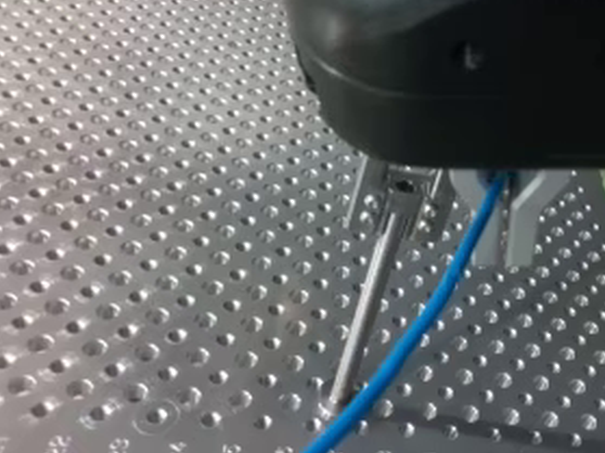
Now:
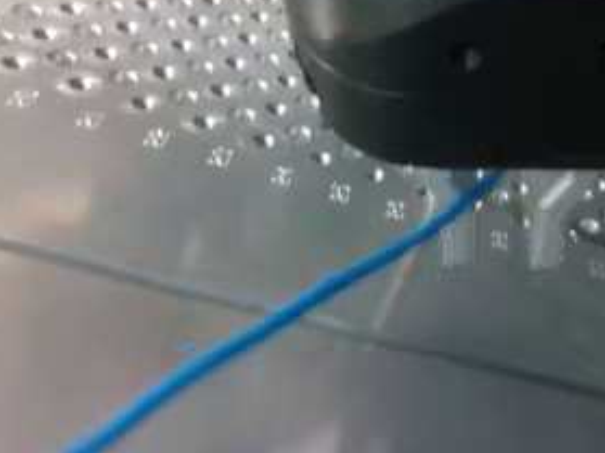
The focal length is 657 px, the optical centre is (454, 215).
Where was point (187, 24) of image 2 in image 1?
[81, 296]
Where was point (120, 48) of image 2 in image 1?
[20, 348]
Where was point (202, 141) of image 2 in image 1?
[101, 437]
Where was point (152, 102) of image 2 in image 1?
[53, 405]
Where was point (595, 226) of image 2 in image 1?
[475, 414]
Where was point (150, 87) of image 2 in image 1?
[50, 387]
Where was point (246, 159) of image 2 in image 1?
[142, 444]
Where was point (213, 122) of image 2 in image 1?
[111, 409]
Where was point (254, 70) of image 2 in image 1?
[147, 331]
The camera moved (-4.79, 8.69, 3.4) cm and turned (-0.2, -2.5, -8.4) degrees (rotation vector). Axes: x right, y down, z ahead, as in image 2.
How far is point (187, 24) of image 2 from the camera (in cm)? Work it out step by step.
Same point in image 1: (81, 296)
Lens distortion: small
Without the rotation = (81, 296) rotated by (0.2, 2.5, 8.4) degrees = (111, 240)
Disparity in y = 240 - 24 = 216 px
Pixels from centre = 240 - 215 = 25 px
Depth = (focal length * move down - pixels from centre * move ahead) / disparity = (657 * 8.69 - 25 * 3.4) / 216 = (5709.33 - 85) / 216 = 5624.33 / 216 = 26.0 cm
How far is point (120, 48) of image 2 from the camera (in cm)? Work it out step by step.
Same point in image 1: (20, 348)
Lens distortion: small
Without the rotation = (20, 348) rotated by (0.2, 2.5, 8.4) degrees = (46, 281)
Disparity in y = 281 - 48 = 233 px
Pixels from centre = 281 - 215 = 66 px
Depth = (focal length * move down - pixels from centre * move ahead) / disparity = (657 * 8.69 - 66 * 3.4) / 233 = (5709.33 - 224.4) / 233 = 5484.93 / 233 = 23.5 cm
